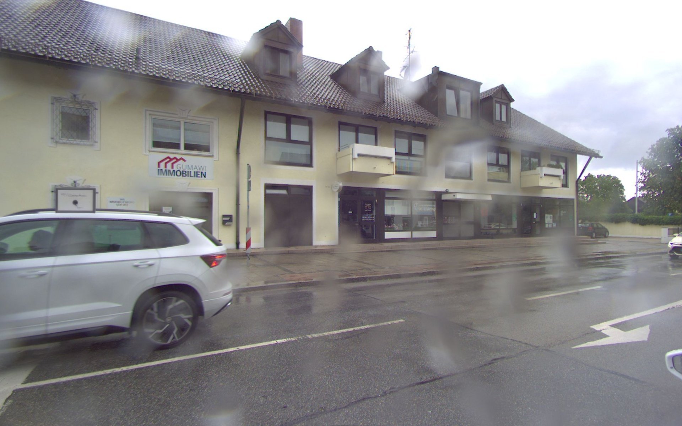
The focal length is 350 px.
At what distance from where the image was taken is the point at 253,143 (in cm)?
1432

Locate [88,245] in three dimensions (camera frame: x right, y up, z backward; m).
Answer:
(-2.78, -0.31, -3.82)

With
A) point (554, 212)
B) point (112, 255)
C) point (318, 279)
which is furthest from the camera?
point (554, 212)

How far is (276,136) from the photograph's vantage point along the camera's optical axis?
1484 centimetres

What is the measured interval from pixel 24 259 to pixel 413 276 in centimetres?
807

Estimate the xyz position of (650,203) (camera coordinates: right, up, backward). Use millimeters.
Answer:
(31081, 1185, -35444)

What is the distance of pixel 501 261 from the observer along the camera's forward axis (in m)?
12.2

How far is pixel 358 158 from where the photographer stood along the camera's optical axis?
1533 centimetres

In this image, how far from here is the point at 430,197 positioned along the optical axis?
754 inches

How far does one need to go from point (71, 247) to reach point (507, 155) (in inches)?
918

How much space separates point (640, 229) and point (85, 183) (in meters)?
41.5

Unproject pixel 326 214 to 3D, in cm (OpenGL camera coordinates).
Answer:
(-79, 3, -1594)

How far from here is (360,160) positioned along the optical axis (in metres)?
15.4

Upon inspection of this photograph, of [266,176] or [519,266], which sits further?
[266,176]

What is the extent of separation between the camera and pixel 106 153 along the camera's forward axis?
38.9 feet

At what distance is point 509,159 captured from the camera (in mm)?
22412

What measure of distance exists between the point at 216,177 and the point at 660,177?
43.2 m

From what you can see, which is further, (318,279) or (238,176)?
(318,279)

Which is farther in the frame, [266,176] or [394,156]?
[394,156]

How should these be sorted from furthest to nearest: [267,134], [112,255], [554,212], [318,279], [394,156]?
1. [554,212]
2. [394,156]
3. [318,279]
4. [267,134]
5. [112,255]

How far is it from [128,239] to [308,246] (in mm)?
10258

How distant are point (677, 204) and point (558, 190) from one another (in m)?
19.9

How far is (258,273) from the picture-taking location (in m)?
14.5
